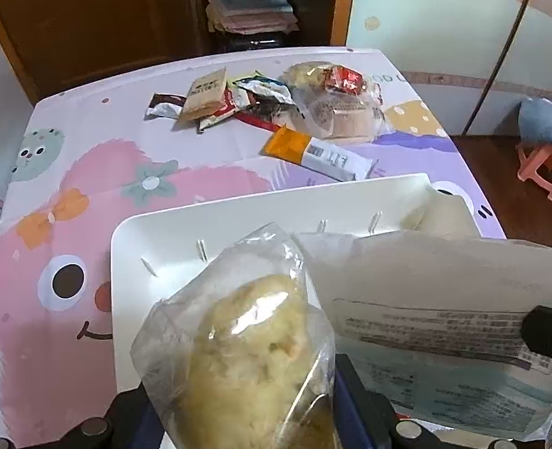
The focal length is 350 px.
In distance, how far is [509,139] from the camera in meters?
1.569

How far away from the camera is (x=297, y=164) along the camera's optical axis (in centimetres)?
42.0

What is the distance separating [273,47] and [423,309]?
1.230 m

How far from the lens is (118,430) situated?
6.7cm

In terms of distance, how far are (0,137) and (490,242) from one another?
157.6 centimetres

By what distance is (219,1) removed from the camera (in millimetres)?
1099

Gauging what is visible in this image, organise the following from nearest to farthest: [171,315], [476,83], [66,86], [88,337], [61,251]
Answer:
[171,315] < [88,337] < [61,251] < [476,83] < [66,86]

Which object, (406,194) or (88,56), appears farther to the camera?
(88,56)

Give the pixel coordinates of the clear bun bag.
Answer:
[249,400]

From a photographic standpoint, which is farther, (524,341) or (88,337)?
(88,337)

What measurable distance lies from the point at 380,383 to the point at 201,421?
11.5cm

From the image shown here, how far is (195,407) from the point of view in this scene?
3.39 inches

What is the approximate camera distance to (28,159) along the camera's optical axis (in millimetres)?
427

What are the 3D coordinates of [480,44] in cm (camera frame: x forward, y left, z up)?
(102.9, -79.0, 72.3)

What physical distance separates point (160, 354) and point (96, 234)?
12.58 inches

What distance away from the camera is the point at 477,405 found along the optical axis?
0.128m

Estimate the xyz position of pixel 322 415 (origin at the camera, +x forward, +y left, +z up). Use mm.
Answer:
(95, -16, -59)

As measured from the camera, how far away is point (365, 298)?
0.148m
